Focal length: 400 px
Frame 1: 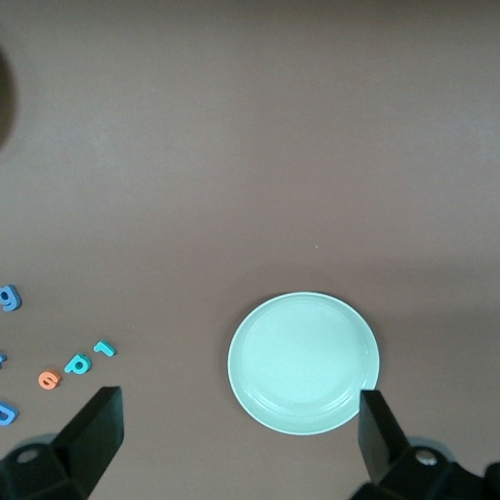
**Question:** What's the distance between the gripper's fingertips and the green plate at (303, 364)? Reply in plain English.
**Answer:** Distance from the fingertips to the green plate at (303, 364): 40 centimetres.

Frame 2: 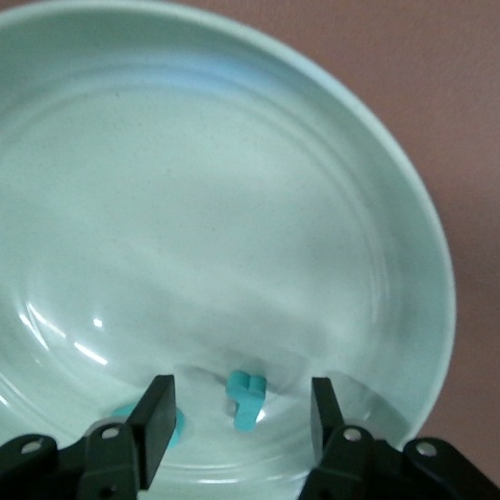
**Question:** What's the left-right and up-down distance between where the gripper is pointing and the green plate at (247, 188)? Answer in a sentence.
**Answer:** The in-plane displacement between the gripper axis and the green plate at (247, 188) amounts to 0 centimetres right and 8 centimetres up.

